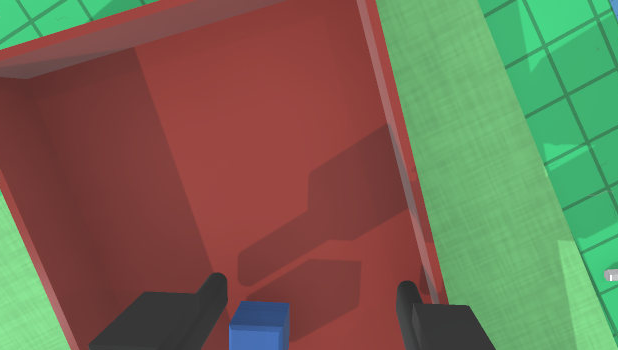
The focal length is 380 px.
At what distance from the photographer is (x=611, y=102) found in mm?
139

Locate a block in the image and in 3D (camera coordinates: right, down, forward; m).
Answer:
(259,338), at (-0.018, 0.061, 0.144)

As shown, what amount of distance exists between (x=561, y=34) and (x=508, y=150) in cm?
4.7

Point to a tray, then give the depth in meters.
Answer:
[219,163], 0.155 meters

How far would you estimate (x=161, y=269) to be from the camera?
0.543 ft

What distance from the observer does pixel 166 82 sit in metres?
0.151

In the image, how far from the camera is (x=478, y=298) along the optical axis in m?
0.158

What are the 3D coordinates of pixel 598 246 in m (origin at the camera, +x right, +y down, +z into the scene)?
(0.120, 0.030, 0.150)

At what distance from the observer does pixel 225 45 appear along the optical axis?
0.146 metres

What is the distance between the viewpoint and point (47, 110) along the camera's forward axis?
0.517 feet

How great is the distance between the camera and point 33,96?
0.157 m

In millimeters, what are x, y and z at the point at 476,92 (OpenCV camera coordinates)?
(65, -32, 143)

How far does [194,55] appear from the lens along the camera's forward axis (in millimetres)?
148

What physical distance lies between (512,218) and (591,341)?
67 millimetres

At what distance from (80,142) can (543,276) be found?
0.643 ft
